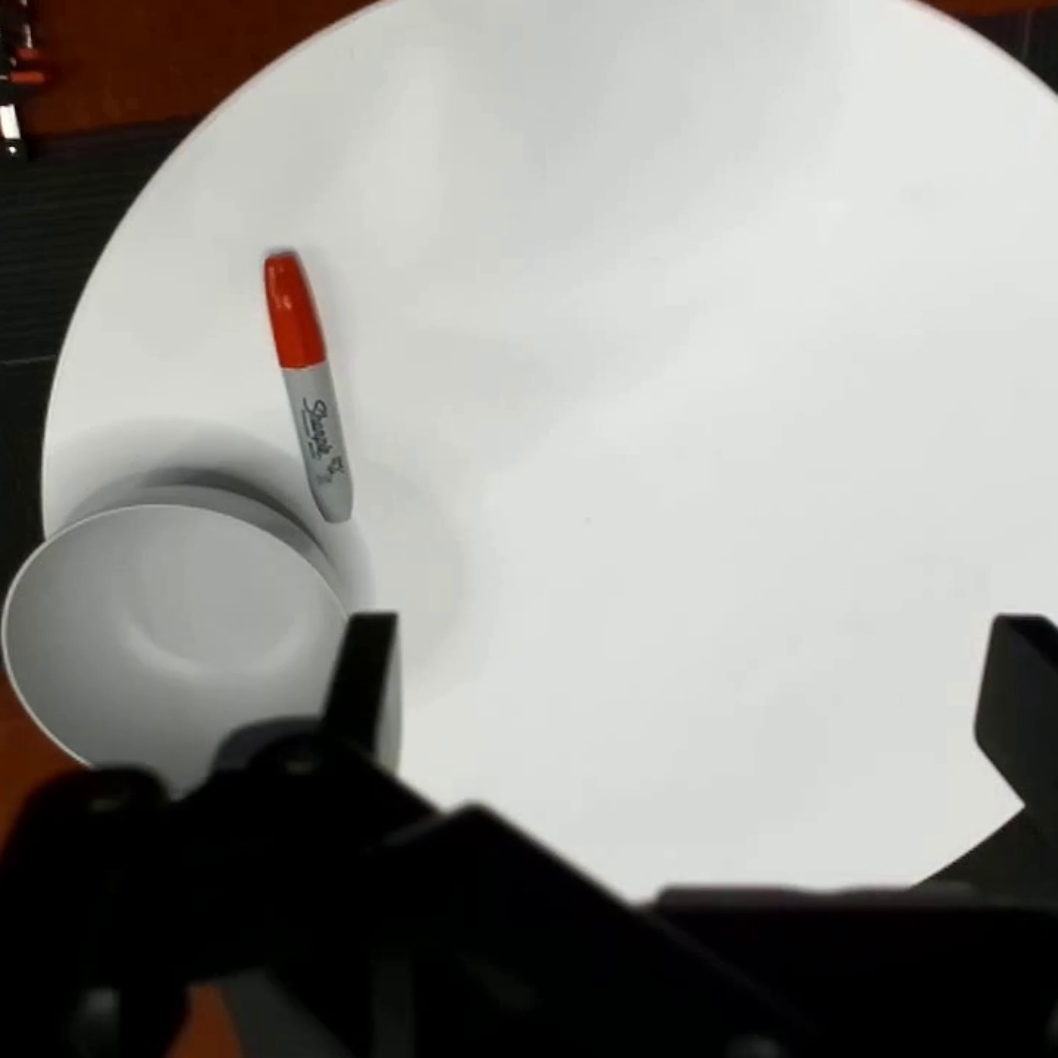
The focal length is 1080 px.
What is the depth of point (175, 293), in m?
0.508
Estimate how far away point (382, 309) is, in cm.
51.3
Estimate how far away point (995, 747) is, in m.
0.155
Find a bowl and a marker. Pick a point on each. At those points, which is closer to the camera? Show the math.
Bowl: at (169, 603), depth: about 58.5 cm
Marker: at (310, 384), depth: about 51.8 cm
Compare the depths: 51.8 < 58.5
Closer to the camera: marker
